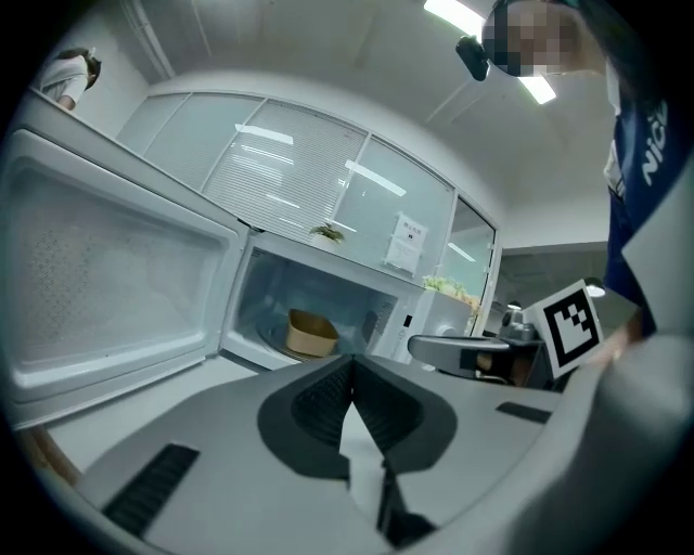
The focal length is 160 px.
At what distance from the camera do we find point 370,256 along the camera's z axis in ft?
4.286

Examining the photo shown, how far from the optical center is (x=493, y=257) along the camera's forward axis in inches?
69.95

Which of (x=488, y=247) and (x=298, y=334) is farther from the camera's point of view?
(x=488, y=247)

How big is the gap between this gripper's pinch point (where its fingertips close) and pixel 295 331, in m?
0.224

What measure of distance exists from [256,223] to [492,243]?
278.9 centimetres

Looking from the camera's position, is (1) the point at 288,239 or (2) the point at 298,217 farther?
(2) the point at 298,217

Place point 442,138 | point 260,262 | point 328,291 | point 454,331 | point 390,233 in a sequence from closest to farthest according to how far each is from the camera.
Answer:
1. point 454,331
2. point 260,262
3. point 328,291
4. point 390,233
5. point 442,138

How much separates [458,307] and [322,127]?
1.749m

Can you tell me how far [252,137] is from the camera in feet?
3.379

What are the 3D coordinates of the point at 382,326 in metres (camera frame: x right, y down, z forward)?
(0.065, 0.099, 0.310)

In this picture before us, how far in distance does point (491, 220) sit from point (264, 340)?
268.6 centimetres

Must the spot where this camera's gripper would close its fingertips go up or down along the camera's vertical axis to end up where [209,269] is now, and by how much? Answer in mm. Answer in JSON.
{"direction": "up", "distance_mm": 64}

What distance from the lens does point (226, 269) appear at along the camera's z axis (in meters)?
0.224

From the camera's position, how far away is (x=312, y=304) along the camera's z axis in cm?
54.2

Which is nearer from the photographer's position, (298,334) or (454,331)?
(454,331)

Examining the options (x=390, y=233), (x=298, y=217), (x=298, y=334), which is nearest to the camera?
(x=298, y=334)

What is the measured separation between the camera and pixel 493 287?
1737mm

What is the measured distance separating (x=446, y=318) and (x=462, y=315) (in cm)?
3.8

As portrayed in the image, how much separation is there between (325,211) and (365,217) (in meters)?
0.328

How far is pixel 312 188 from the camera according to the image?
1.178m

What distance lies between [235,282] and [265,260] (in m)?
0.120

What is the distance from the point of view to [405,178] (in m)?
1.376

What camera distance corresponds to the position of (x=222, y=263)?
8.50 inches

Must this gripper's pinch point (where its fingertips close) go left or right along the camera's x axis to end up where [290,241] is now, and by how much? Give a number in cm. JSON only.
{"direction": "left", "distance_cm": 11.0}

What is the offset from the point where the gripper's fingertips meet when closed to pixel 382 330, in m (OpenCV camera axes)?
(0.056, 0.049, 0.193)

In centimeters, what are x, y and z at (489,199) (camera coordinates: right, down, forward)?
(193.0, -105.5, 171.5)

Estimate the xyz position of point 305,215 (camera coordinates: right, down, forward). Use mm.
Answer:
(-329, -465, 1170)
